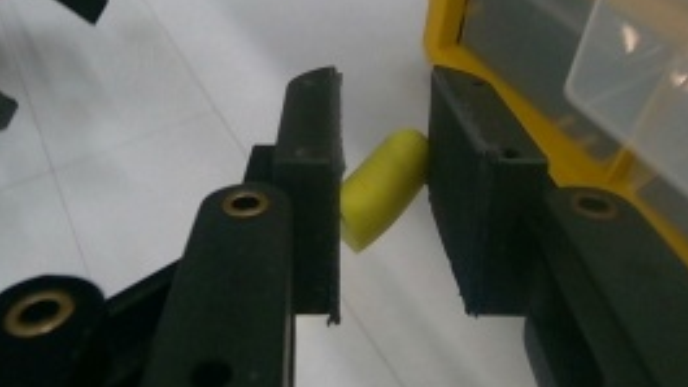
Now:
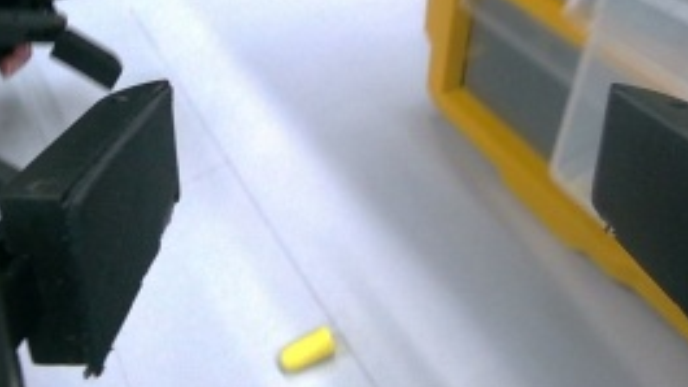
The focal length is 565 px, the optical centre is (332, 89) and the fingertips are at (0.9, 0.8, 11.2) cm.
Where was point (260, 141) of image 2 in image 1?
[250, 90]
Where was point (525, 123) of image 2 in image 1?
[523, 81]
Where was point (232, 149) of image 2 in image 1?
[219, 97]
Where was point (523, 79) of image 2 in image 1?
[523, 36]
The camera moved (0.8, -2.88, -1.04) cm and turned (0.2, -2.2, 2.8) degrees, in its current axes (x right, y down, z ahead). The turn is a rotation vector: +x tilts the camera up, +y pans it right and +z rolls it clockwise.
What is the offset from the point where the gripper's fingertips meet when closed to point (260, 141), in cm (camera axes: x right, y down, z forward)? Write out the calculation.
In image 1: (250, 90)
Lens distortion: small
Without the rotation = (250, 90) rotated by (-0.2, 2.2, -2.8) degrees = (272, 95)
Parallax in y = 95 - 141 = -46 px
Pixels from centre = 95 - 89 = 6 px
Depth = (focal length · move down - pixels from centre · move ahead) / parallax = (565 · (-2.88) - 6 · (-1.04)) / (-46) = (-1627.2 - (-6.24)) / (-46) = -1620.96 / (-46) = 35.2 cm
Right of the camera = (x - centre x) · depth / focal length = (260 - 332) · 35.2 / 565 = -4.5 cm
Down from the camera = (y - centre y) · depth / focal length = (141 - 89) · 35.2 / 565 = 3.2 cm
Offset = (right, down, depth) - fingertips = (-4.5, 3.2, 35.2) - (0.9, 0.8, 11.2) = (-5.4, 2.4, 24.0) cm
If I closed now, would that point be between the fingertips? no
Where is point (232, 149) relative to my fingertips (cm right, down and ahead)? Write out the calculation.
In image 1: (219, 97)
Lens distortion: small
Without the rotation = (219, 97) rotated by (-0.2, 2.2, -2.8) degrees = (242, 104)
Parallax in y = 104 - 149 = -45 px
Pixels from centre = 104 - 89 = 15 px
Depth = (focal length · move down - pixels from centre · move ahead) / parallax = (565 · (-2.88) - 15 · (-1.04)) / (-45) = (-1627.2 - (-15.6)) / (-45) = -1611.6 / (-45) = 35.8 cm
Right of the camera = (x - centre x) · depth / focal length = (232 - 332) · 35.8 / 565 = -6.3 cm
Down from the camera = (y - centre y) · depth / focal length = (149 - 89) · 35.8 / 565 = 3.8 cm
Offset = (right, down, depth) - fingertips = (-6.3, 3.8, 35.8) - (0.9, 0.8, 11.2) = (-7.2, 3.0, 24.6) cm
If I closed now, would that point be between the fingertips? no
